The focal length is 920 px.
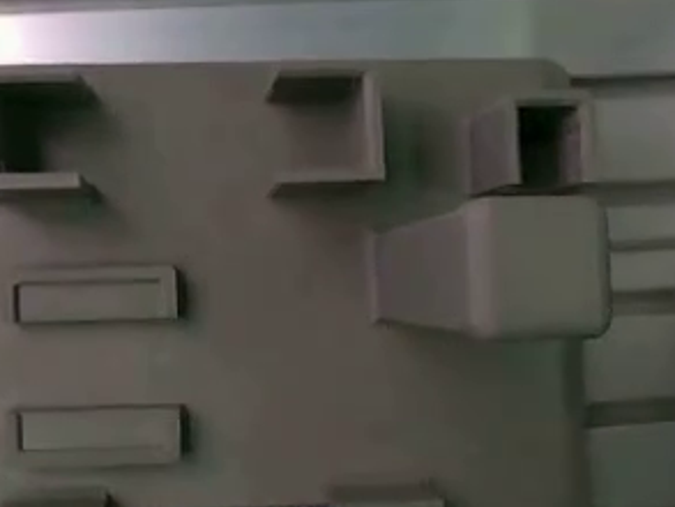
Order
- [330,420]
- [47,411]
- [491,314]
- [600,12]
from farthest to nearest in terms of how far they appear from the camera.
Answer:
[600,12]
[330,420]
[47,411]
[491,314]

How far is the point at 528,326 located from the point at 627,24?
0.20 metres

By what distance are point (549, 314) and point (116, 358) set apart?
168mm

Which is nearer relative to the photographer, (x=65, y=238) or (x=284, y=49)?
(x=65, y=238)

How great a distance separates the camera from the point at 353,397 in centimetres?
31.8

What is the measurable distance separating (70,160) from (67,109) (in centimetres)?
1.8

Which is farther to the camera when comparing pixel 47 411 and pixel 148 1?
pixel 148 1

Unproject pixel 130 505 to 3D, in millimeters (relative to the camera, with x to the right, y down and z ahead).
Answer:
(-70, 86, 304)

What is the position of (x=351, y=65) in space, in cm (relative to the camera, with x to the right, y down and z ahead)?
(0.4, -5.8, 28.2)

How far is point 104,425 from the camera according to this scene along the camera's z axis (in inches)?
11.62

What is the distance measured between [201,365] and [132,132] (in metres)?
0.08

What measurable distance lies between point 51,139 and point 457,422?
17.1cm

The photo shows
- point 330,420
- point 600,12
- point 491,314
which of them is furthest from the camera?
point 600,12

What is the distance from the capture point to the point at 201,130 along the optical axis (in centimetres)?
31.1

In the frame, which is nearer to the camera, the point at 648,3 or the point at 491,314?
the point at 491,314

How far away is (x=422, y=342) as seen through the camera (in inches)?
12.71

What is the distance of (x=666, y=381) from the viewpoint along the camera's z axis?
345 mm

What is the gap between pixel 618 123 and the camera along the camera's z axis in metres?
0.34

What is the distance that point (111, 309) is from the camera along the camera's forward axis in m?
0.30

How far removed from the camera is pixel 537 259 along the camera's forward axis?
0.610ft

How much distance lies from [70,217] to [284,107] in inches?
3.25

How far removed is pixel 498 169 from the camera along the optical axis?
11.70 inches

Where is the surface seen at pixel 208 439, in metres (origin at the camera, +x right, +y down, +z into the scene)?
(-0.044, 0.063, 0.309)
